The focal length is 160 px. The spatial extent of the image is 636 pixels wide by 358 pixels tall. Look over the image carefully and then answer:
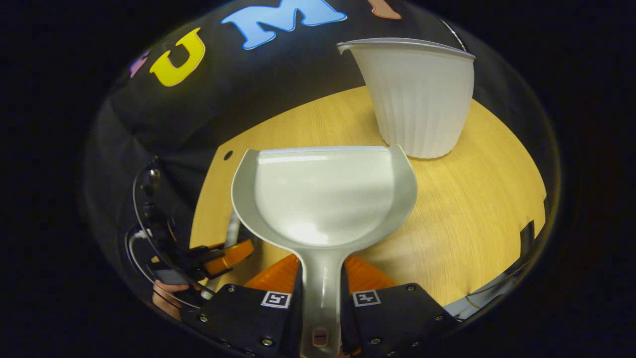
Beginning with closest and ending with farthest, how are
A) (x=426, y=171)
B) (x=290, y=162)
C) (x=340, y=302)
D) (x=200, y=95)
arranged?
(x=340, y=302)
(x=290, y=162)
(x=426, y=171)
(x=200, y=95)

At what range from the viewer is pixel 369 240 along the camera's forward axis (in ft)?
0.412

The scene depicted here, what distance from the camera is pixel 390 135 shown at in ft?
0.908

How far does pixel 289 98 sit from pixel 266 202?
1.676 feet

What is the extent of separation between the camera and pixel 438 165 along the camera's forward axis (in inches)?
10.02

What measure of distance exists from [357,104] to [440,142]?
13.13 inches

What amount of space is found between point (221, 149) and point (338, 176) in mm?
650

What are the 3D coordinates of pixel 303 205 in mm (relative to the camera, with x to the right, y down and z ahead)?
(-17, 27, 167)

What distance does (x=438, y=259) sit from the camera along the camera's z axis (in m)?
0.168

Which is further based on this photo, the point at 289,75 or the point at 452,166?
the point at 289,75

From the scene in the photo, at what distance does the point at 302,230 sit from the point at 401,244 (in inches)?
6.58

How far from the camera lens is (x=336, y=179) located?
6.97 inches

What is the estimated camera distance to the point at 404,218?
0.400 feet

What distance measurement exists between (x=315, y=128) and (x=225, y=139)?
43.7 centimetres

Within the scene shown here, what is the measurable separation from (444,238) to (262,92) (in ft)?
2.240

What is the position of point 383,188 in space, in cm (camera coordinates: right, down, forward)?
(7.2, 0.7, 17.0)

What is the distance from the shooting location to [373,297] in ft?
0.203

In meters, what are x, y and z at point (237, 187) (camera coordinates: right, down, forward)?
(-0.087, 0.006, 0.153)

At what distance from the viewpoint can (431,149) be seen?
0.237 m

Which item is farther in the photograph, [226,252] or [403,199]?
[226,252]

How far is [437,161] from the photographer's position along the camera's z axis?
0.260 meters

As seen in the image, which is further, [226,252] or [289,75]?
[289,75]

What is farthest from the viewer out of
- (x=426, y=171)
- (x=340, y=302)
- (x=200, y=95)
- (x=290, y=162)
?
(x=200, y=95)
